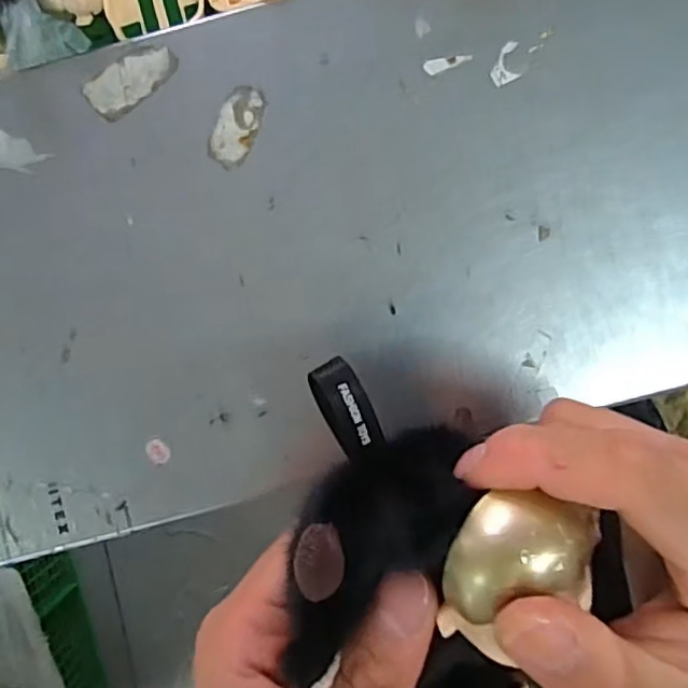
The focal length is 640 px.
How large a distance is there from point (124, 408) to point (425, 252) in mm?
165

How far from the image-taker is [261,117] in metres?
0.31

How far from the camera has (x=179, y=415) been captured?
315 millimetres

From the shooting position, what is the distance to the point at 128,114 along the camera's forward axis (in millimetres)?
312

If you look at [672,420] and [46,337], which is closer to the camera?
[46,337]

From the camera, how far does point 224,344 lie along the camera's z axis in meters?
0.31

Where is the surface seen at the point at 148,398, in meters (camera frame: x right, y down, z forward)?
(-0.096, 0.025, 0.316)

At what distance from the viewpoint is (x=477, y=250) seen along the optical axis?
0.31 m

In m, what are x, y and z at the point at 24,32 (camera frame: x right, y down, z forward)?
(-0.179, -0.173, 0.330)

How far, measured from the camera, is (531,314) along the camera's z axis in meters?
0.31

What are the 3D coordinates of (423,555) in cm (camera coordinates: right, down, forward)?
(2.1, 5.4, 18.1)

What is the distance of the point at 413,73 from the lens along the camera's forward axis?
30.8 cm

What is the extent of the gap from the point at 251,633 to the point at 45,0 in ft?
1.08

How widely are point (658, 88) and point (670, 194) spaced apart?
0.171ft

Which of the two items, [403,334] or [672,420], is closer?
[403,334]

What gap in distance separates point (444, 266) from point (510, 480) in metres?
0.15

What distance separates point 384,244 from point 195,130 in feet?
0.37

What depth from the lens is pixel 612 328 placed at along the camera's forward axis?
31.1 cm

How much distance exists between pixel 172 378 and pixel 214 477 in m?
0.05

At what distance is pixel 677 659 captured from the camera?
0.627 feet
